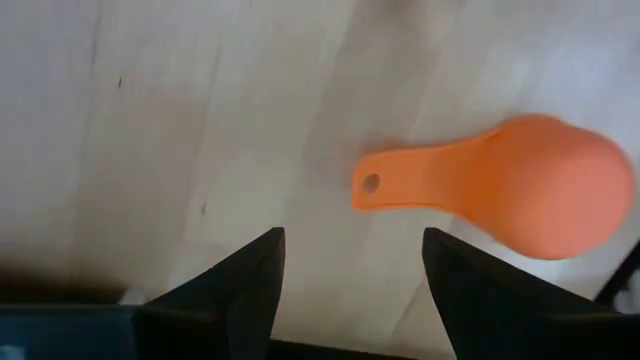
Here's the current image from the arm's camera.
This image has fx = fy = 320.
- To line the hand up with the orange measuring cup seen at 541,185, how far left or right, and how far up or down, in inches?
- 3.5 inches right; 0.2 inches up.
